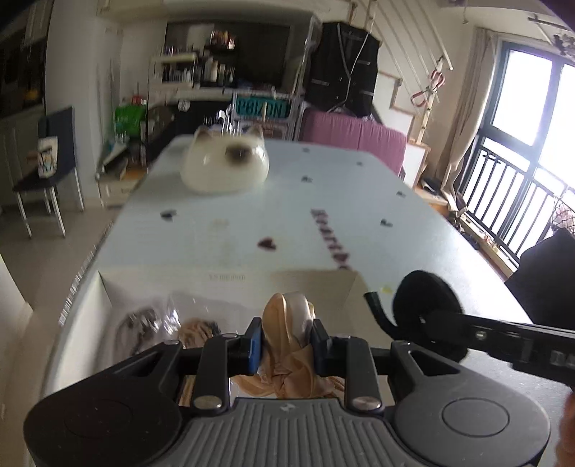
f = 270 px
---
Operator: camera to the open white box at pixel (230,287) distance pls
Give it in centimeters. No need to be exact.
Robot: 25 centimetres.
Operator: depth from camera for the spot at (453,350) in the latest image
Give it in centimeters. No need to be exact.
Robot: 14 centimetres.
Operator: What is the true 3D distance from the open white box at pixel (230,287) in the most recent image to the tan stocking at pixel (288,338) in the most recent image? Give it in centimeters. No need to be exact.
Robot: 13 centimetres.
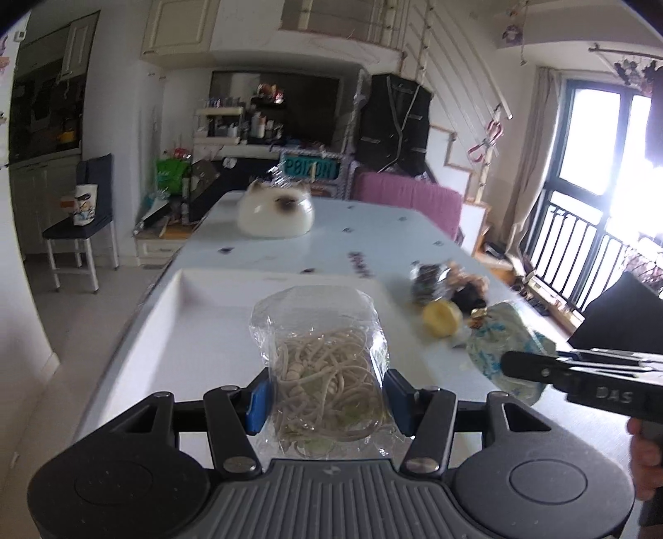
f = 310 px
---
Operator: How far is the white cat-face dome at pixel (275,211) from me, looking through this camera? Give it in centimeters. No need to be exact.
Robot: 62 centimetres.
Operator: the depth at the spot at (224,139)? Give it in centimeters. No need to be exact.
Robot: 171 centimetres.
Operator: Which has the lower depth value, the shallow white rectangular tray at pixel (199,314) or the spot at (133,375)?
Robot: The spot at (133,375).
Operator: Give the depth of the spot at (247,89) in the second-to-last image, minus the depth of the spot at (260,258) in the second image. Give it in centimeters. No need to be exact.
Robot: 92 centimetres.
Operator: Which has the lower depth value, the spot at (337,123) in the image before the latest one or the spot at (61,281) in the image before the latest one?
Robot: The spot at (61,281) in the image before the latest one.
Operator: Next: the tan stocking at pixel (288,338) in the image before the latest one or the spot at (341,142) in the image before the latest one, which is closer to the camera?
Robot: The tan stocking at pixel (288,338) in the image before the latest one.
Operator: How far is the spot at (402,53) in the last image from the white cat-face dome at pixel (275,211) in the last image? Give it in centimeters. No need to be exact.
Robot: 169 centimetres.
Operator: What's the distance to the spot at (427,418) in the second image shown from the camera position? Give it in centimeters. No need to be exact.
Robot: 8 centimetres.
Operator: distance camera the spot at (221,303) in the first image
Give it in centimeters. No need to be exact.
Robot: 26 centimetres.
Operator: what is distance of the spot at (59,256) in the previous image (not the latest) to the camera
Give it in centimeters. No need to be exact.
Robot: 122 centimetres.
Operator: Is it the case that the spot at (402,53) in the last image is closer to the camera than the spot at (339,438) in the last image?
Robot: Nope.
